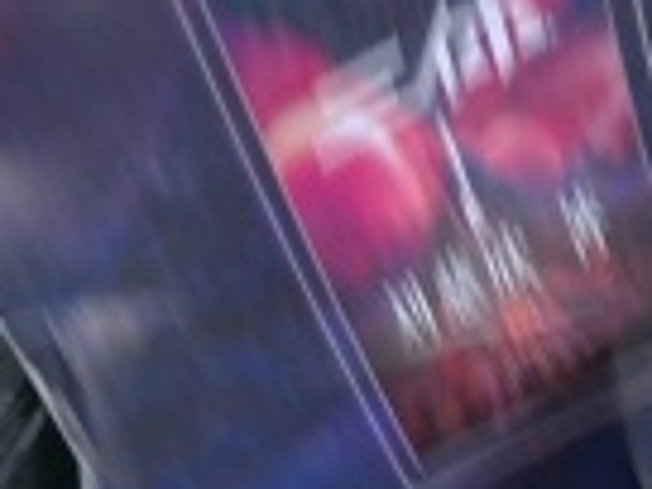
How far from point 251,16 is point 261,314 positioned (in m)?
0.03

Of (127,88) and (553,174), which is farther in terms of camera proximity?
(553,174)

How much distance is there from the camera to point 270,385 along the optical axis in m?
0.10

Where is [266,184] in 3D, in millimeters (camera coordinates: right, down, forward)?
(-6, -6, 100)

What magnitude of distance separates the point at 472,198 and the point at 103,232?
0.04 m

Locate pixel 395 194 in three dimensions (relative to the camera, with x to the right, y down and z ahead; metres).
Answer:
(0.007, -0.005, 0.107)

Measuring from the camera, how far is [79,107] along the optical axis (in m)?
0.09

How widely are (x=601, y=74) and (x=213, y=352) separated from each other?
0.172 feet

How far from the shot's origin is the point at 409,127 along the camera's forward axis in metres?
0.11

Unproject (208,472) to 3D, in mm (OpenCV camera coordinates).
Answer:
(-11, 22, 97)

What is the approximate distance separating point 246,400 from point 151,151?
0.083 feet

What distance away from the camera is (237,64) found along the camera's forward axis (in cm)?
9.9

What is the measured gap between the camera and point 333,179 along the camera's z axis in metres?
0.10

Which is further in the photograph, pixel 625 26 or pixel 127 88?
pixel 625 26

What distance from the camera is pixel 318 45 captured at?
10.2 centimetres

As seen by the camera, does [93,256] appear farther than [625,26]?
No

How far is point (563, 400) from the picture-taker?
102mm

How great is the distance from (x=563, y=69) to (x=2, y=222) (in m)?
0.06

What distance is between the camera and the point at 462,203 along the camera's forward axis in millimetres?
110

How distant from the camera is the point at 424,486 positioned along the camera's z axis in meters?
0.11
